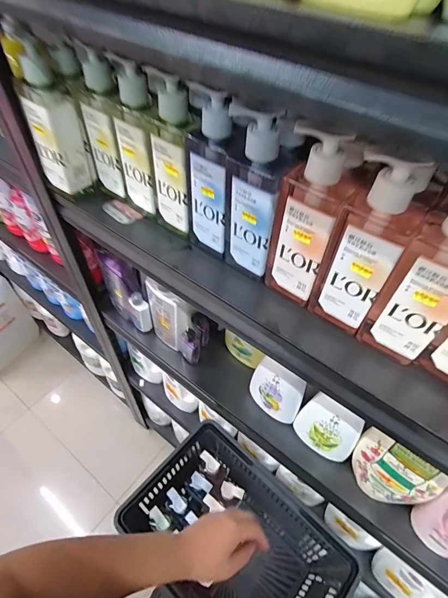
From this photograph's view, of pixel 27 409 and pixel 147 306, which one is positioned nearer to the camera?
pixel 147 306

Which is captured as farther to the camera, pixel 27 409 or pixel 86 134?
pixel 27 409

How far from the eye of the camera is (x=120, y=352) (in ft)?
3.657

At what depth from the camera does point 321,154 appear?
33.0 cm

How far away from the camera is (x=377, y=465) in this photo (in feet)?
1.831

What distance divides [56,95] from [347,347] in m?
0.548

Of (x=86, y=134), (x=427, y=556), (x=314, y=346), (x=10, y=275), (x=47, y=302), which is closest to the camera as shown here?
(x=314, y=346)

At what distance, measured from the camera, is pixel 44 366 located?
182.7 cm

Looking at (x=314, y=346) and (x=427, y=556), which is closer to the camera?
(x=314, y=346)

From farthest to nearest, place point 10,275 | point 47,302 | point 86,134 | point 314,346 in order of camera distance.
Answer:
point 10,275 → point 47,302 → point 86,134 → point 314,346

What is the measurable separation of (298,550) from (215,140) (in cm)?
103.7

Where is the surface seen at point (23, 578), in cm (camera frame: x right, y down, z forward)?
(-20.8, 28.9, 35.6)

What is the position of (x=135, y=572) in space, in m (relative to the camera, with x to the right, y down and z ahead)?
(-0.112, 0.347, 0.435)

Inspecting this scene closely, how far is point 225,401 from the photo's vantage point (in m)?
0.784

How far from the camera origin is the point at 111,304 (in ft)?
2.773

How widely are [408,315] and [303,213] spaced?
152 mm

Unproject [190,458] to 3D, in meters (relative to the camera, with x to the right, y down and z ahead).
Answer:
(-0.090, 0.428, 0.920)

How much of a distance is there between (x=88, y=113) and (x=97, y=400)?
154.3cm

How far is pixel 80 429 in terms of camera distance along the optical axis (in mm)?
1696

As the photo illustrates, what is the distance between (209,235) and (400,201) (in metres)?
0.256

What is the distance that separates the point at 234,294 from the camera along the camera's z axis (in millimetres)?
518

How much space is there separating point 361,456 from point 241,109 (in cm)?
55.8

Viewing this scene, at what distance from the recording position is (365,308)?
1.270 ft
